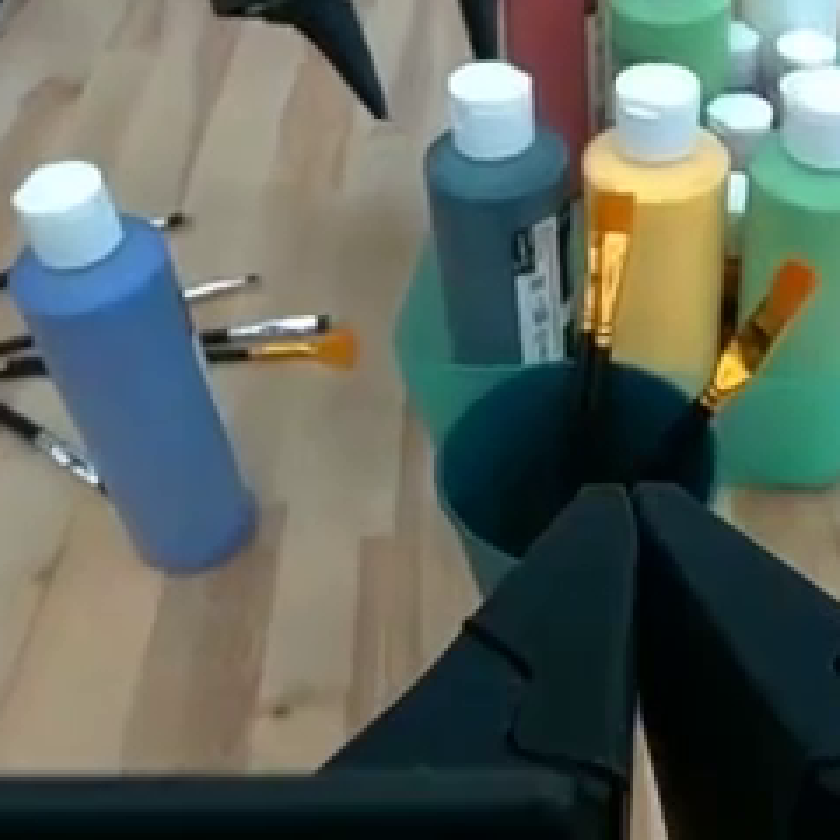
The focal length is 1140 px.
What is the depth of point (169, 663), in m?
0.407
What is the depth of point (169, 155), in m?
0.651
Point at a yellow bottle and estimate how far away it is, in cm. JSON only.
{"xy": [656, 159], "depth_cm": 36.4}
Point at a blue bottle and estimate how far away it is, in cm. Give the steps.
Position in the image: (96, 274)
Edge pixels: (63, 396), (193, 335)
Apparent size = √((193 - 63)² + (396 - 335)²) = 144 px
Actual size ≈ 4.5 cm
Distance = focal length · actual size / apparent size = 1140 · 4.5 / 144 = 35.6 cm
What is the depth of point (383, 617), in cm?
41.5
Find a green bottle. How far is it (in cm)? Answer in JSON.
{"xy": [824, 166], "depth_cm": 35.5}
